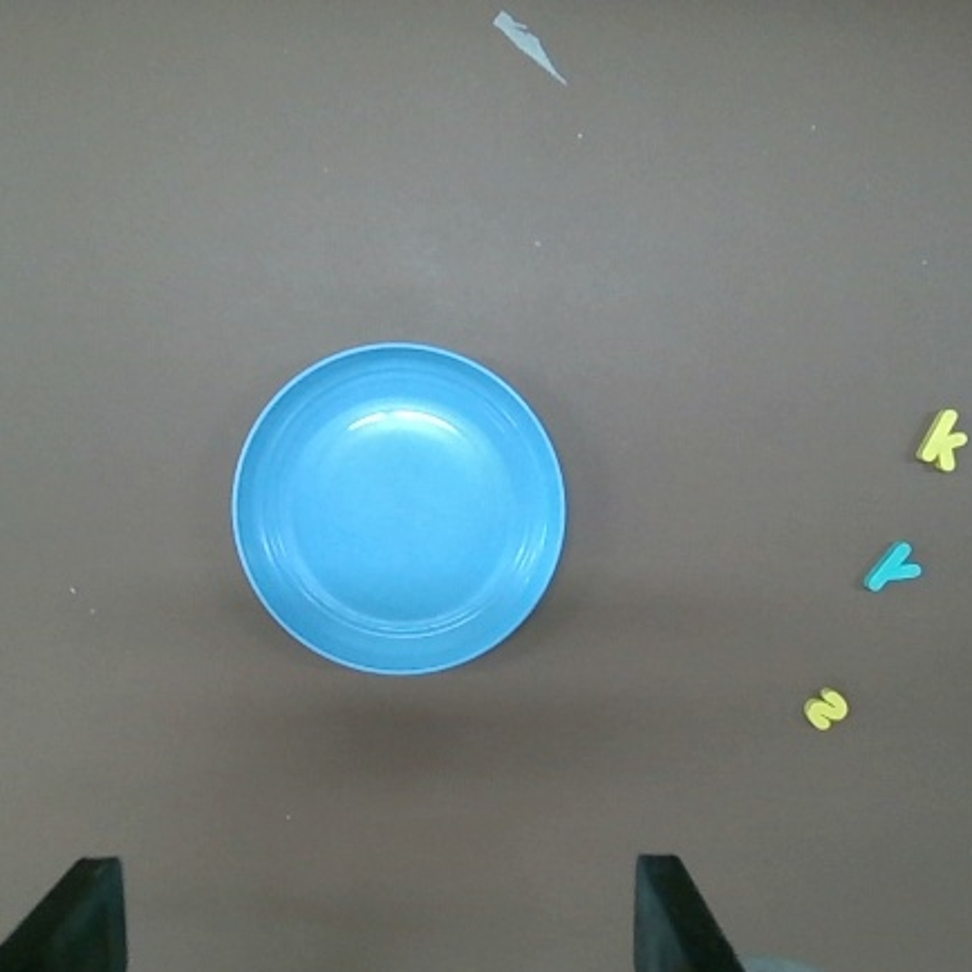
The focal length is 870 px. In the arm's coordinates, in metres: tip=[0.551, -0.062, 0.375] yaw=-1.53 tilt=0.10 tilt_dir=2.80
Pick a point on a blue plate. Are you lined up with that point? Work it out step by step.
Blue plate: pixel (399, 509)
Where the gripper would land: (442, 539)
Error right in the picture ≈ -0.026 m
Error up in the picture ≈ 0.019 m
Picture right, in the arm's axes = (cos(yaw), sin(yaw)) = (cos(-1.53), sin(-1.53)) = (0.041, -0.999)
Picture up, in the arm's axes = (-sin(yaw), cos(yaw)) = (0.999, 0.041)
Move = error right * picture right + error up * picture up = -0.026 * (0.041, -0.999) + 0.019 * (0.999, 0.041) = (0.018, 0.027) m
Target = tip + move = (0.551, -0.062) + (0.018, 0.027) = (0.569, -0.035) m
Distance to move = sqrt(0.018^2 + 0.027^2) = 0.032 m
Lined up (within 0.02 m)? 0.032 >= 0.02, so no
